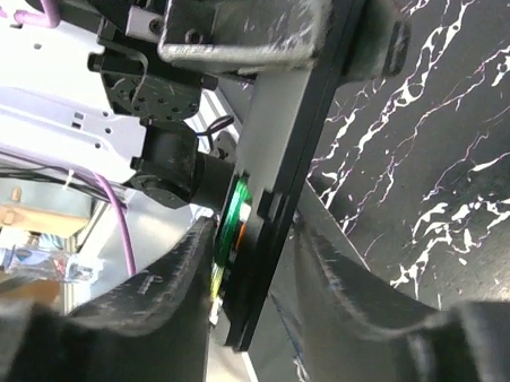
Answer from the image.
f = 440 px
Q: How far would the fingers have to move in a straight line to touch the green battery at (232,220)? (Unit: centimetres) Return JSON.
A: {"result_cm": 1.5}
